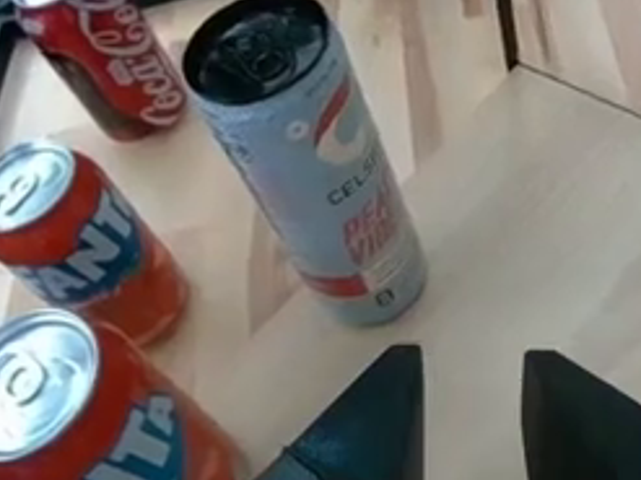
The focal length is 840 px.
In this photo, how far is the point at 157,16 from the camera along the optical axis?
0.67m

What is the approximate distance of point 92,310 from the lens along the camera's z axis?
0.44m

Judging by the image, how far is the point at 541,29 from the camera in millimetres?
536

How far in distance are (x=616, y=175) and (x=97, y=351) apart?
0.847 feet

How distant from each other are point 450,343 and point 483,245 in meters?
0.06

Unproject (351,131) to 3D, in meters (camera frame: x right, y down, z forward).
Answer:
(0.012, -0.040, 0.307)

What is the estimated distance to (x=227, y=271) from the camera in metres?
0.50

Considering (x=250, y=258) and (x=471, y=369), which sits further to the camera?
(x=250, y=258)

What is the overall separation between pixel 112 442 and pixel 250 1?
0.528 feet

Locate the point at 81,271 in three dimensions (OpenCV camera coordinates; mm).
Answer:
(-115, 15, 420)

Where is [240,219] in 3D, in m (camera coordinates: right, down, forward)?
(-0.048, -0.013, 0.522)

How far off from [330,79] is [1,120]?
43.5 centimetres

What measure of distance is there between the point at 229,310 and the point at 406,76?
19.2 cm

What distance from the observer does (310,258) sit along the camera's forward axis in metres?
0.35

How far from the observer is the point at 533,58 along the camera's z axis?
523mm

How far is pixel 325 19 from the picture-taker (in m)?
0.29

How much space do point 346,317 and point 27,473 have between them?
160 millimetres

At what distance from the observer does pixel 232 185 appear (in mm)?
539

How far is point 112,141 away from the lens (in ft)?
1.96

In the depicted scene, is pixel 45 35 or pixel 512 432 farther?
pixel 45 35
